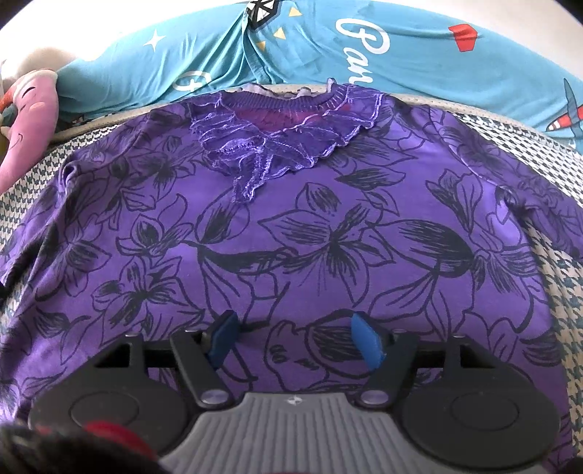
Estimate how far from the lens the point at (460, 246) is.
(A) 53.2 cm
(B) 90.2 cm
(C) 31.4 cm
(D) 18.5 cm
(D)
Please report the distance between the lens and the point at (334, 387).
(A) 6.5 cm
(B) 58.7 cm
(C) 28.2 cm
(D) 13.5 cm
(D)
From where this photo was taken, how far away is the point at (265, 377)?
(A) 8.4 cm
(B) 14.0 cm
(B)
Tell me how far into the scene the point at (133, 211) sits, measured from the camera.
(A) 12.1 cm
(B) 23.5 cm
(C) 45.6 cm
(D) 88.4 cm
(B)
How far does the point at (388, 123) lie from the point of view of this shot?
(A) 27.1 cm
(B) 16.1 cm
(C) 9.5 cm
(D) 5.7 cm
(A)
